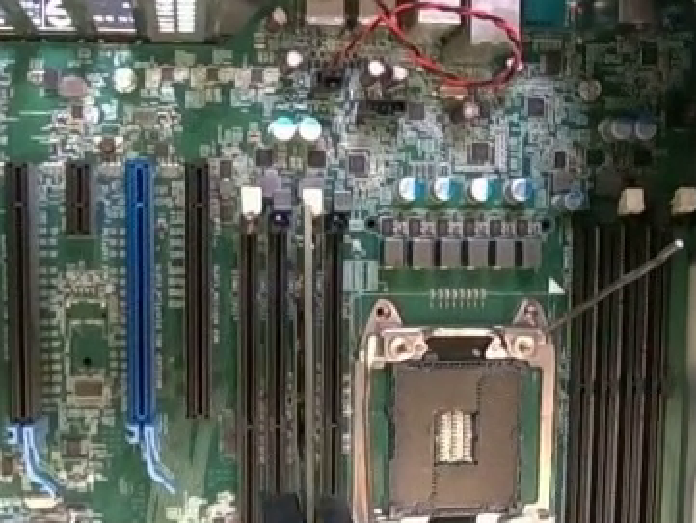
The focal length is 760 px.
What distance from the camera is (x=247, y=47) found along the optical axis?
0.903 ft

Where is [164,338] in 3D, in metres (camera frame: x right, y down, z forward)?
(-0.066, 0.028, 0.269)

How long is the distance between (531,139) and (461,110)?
0.03 meters

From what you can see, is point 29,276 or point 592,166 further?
point 592,166

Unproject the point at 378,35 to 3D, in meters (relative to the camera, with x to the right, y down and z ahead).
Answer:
(0.010, -0.081, 0.283)

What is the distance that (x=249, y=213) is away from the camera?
0.26 meters

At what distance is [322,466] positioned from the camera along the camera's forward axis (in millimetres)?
280

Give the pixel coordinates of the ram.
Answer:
(309, 336)

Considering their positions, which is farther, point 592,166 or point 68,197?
point 592,166

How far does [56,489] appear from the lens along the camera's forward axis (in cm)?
26.1

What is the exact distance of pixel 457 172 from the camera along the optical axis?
29.1 centimetres

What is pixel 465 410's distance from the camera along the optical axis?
0.957 feet

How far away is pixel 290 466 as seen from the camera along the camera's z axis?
277 millimetres

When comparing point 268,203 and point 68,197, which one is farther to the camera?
point 268,203

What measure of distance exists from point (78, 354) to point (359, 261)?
0.11m

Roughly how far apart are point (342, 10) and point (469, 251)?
9.7 cm

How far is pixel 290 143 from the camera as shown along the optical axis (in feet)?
0.91

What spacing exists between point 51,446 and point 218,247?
0.311 ft
